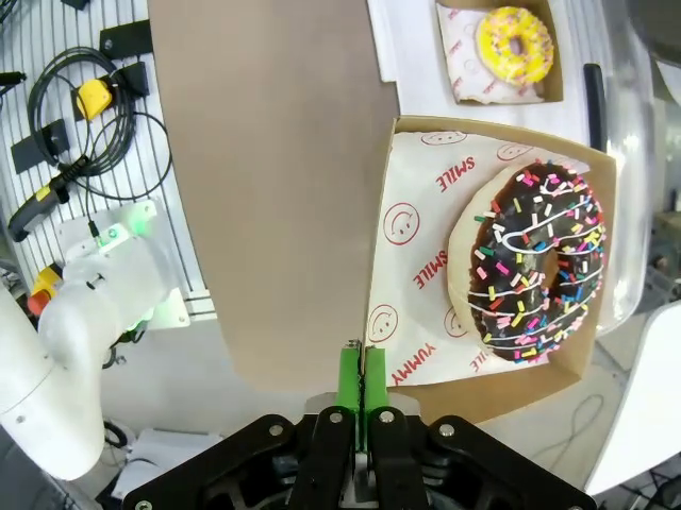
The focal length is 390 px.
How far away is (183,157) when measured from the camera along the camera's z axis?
0.426 m

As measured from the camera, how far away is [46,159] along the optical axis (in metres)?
0.523

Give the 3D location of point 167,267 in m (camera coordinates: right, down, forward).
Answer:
(-0.304, 0.005, 0.629)

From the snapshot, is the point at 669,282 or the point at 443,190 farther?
the point at 669,282

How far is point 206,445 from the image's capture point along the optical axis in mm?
1702

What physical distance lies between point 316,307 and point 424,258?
358 mm

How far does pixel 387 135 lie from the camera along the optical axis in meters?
0.421

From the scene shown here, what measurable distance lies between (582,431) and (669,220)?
1348mm

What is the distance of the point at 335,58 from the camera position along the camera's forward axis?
38.7 centimetres

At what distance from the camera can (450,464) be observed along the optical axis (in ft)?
0.287

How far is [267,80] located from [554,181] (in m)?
0.356

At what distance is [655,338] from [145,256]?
3.111 ft

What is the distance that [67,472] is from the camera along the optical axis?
306 millimetres

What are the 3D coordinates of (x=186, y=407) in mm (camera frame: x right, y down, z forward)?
(-762, 703, 1710)

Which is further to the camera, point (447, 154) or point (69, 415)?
point (69, 415)

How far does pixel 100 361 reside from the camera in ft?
1.379

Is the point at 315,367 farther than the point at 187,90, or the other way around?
the point at 315,367

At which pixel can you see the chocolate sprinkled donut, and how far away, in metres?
(532, 266), 0.135 metres
